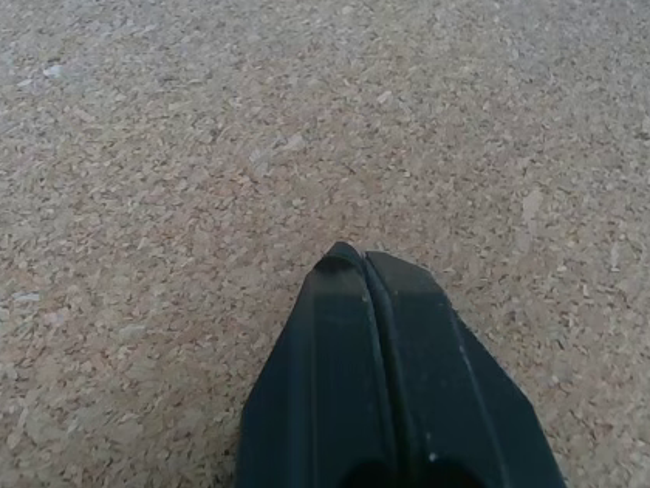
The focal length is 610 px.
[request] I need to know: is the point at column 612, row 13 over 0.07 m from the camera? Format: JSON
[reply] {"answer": true}
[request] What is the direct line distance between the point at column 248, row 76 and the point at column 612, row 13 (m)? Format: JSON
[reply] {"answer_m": 0.100}
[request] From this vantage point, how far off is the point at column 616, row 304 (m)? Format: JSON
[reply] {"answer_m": 0.106}
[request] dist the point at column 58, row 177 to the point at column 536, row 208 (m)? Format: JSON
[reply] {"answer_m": 0.094}
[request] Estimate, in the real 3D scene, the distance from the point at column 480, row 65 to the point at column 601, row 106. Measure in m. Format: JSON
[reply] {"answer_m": 0.029}
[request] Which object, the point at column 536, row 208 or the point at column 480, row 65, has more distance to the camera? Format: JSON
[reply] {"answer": "point at column 480, row 65"}
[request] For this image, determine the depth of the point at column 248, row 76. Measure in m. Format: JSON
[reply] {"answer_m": 0.140}
